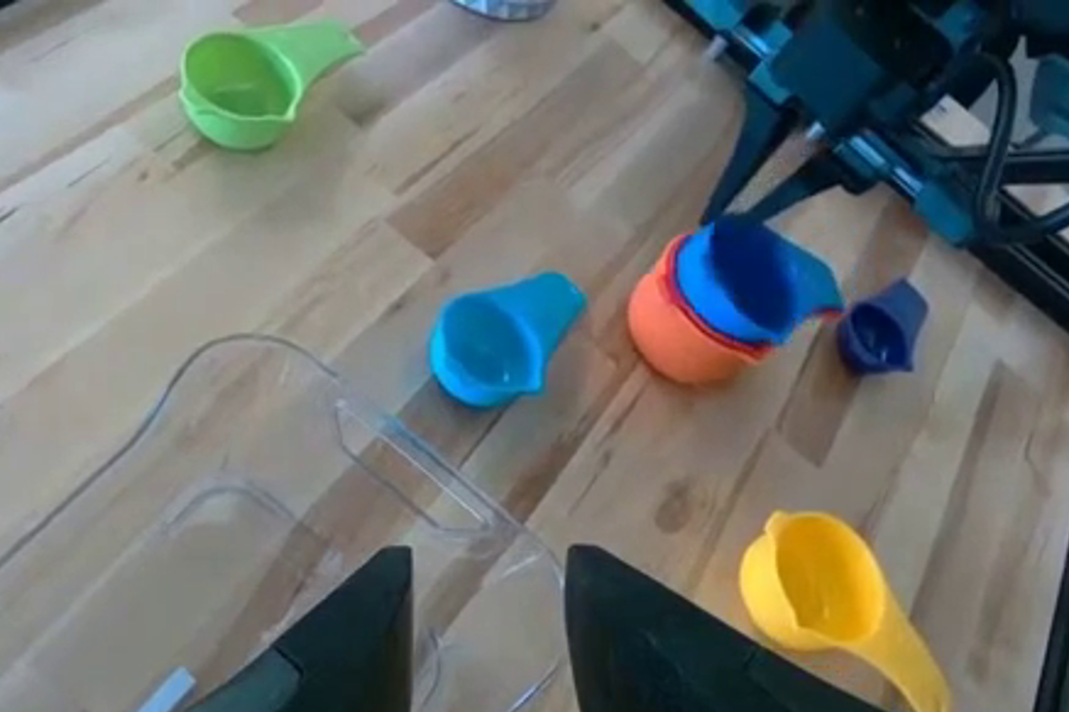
Q1. When handing tools across in bottom-to-top image order, which of the yellow measuring cup located at 820,600 or the cyan cup located at 500,331 passes over first?
A1. The yellow measuring cup

Q2. Which would survive longer if the image were gradually cropped from the left: the green cup located at 250,69 or the yellow measuring cup located at 820,600?
A2. The yellow measuring cup

Q3. If the image were flipped top-to-bottom, would the yellow measuring cup located at 820,600 lie to the right or left of the green cup located at 250,69?
A3. Right

